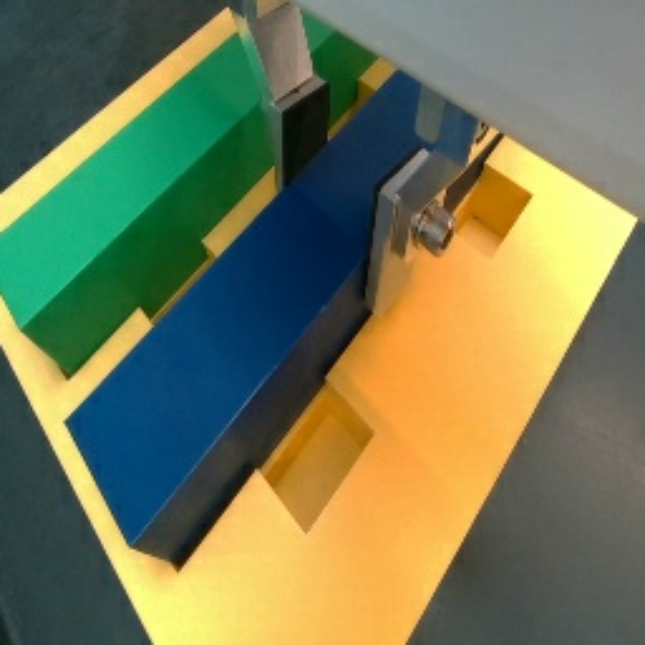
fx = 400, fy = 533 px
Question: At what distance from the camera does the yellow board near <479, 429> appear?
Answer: 12.7 centimeters.

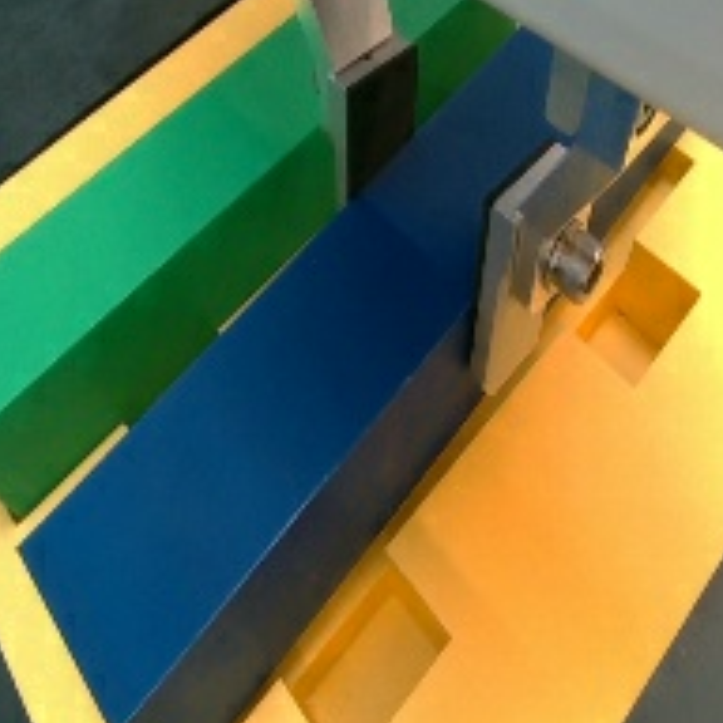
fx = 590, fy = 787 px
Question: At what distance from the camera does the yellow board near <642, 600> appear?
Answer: 12.9 centimeters.

